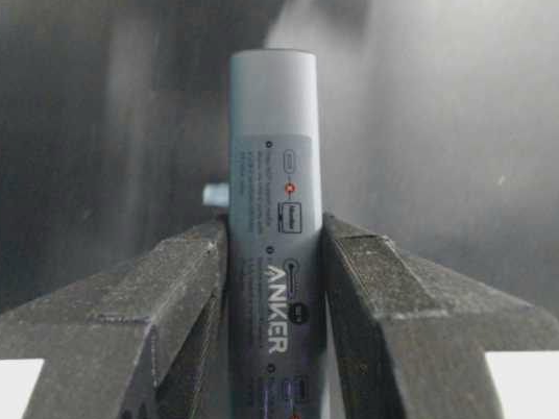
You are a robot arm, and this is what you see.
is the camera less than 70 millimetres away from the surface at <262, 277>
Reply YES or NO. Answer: NO
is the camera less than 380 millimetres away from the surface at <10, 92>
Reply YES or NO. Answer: YES
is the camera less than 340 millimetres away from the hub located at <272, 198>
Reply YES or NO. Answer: YES
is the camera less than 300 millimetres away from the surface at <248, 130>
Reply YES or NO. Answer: YES
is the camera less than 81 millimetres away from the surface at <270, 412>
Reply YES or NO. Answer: NO
